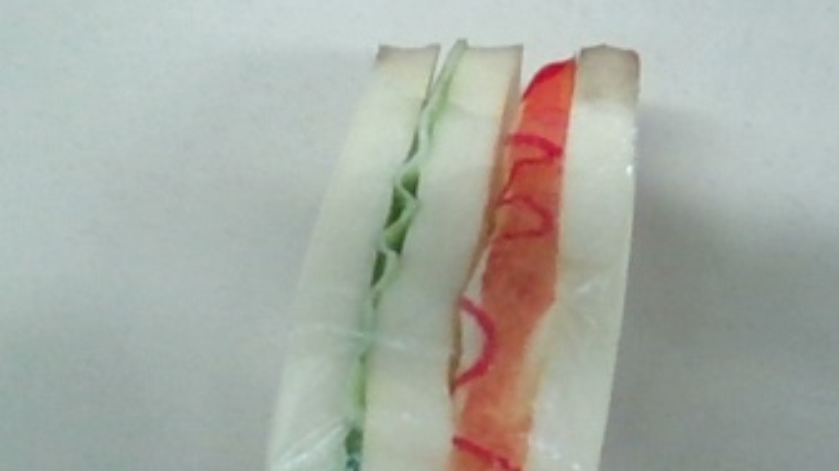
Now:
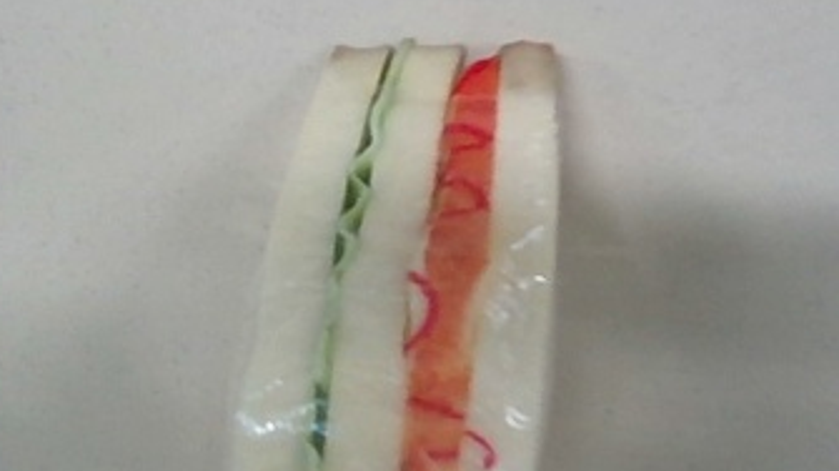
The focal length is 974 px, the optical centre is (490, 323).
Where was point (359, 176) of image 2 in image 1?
moved
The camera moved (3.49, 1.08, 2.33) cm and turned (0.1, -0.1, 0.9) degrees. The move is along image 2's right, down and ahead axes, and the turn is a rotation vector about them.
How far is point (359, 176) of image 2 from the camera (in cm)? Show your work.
Match in image 1: it moved, so can't triangulate
Depth ≈ 16.7 cm
